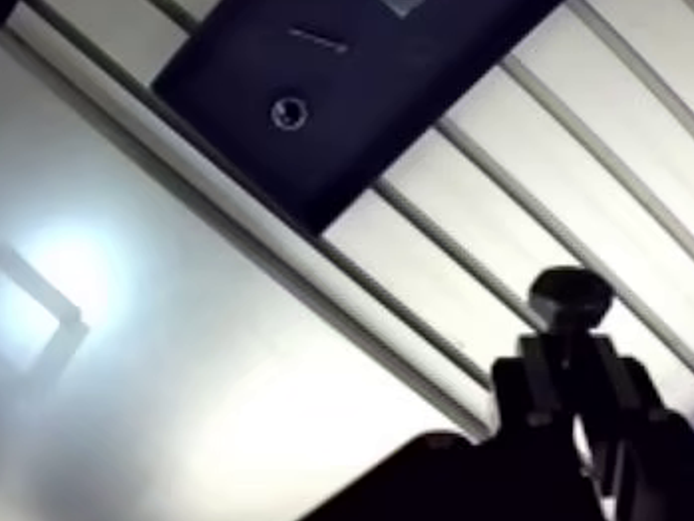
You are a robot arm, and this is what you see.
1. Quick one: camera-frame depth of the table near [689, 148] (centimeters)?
roughly 40.0cm
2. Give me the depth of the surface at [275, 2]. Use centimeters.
roughly 39.4cm
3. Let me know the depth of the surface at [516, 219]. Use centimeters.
roughly 42.9cm
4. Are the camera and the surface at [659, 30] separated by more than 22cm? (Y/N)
Y
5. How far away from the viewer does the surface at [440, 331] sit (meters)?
roughly 0.458m
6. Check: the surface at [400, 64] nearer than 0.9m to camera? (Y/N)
Y
